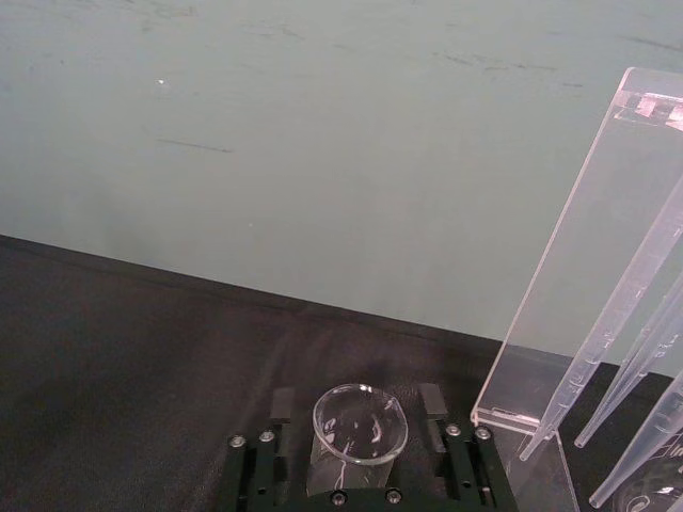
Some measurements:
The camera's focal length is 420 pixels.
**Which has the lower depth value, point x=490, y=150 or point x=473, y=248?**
Point x=490, y=150

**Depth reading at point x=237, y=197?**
Approx. 69.7 centimetres

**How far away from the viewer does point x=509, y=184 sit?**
Approx. 61.2 centimetres

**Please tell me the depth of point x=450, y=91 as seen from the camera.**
Approx. 55.8 centimetres

